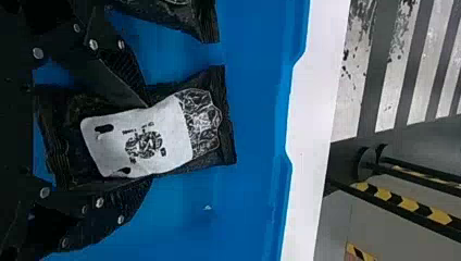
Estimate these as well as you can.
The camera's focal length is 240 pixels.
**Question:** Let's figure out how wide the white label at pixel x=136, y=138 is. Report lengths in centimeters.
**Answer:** 4.6 cm

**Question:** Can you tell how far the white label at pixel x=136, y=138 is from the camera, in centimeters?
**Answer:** 16.3 cm

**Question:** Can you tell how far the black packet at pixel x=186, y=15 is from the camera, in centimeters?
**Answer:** 16.0 cm

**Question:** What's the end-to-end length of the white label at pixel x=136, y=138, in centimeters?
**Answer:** 6.7 cm

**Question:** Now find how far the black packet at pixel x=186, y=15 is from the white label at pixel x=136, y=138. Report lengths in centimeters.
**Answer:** 9.1 cm

